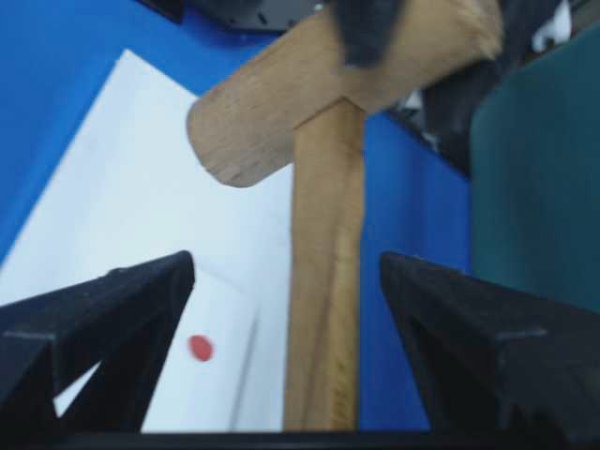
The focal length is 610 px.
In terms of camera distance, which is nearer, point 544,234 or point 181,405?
point 181,405

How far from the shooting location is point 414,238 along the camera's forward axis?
558 millimetres

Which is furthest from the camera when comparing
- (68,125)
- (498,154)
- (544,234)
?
(498,154)

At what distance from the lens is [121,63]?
43.3cm

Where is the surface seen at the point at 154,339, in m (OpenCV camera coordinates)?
(-0.032, 0.024, 0.138)

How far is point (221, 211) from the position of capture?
42.8 centimetres

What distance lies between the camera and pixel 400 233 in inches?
21.59

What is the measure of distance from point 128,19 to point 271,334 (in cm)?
26.2

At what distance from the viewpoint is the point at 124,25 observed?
0.457 meters

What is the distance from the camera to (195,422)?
325 millimetres

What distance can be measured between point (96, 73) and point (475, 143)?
378 mm

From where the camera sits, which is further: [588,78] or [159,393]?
[588,78]

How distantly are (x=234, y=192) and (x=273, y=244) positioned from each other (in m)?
0.047

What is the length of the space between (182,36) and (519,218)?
0.323m

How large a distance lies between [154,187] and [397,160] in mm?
281

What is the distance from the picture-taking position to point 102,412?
4.87 inches

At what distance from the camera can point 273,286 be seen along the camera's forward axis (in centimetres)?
42.6

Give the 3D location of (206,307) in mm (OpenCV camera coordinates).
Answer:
(-53, 44, 362)

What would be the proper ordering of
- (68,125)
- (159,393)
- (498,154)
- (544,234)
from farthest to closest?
(498,154) > (544,234) > (68,125) > (159,393)

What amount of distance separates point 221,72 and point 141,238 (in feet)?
0.608

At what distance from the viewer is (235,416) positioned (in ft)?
1.191

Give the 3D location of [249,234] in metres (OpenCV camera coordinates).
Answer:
(-0.033, 0.001, 0.434)
